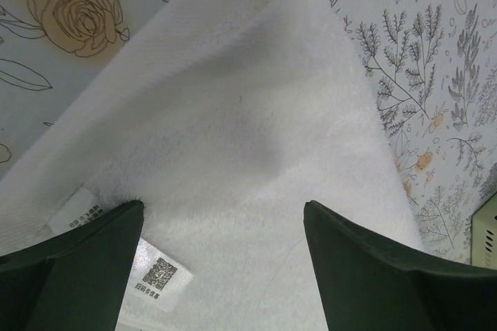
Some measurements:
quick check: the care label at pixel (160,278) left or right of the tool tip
From what I can see, left.
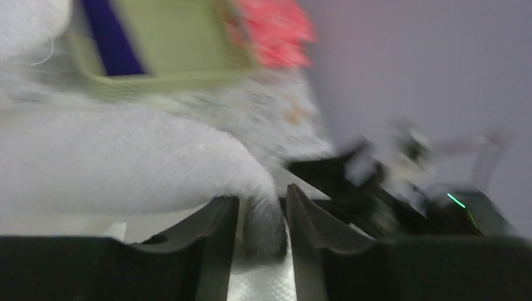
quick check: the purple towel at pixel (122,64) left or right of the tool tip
From what I can see, left.
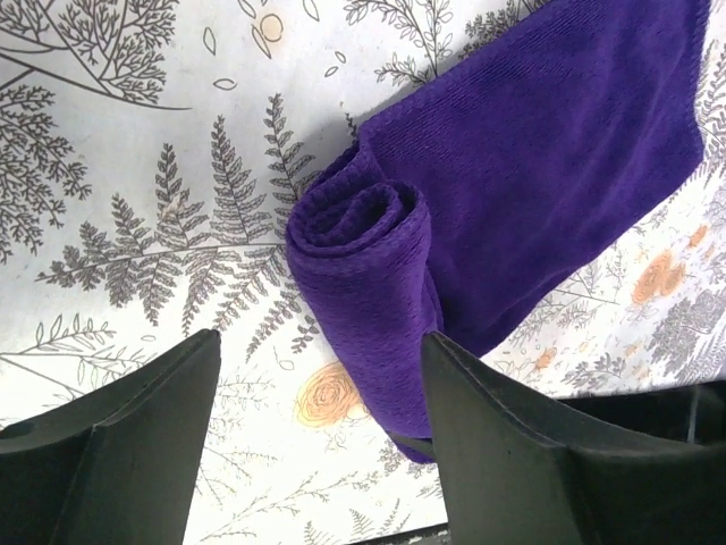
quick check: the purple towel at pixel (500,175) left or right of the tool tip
From what I can see, right.
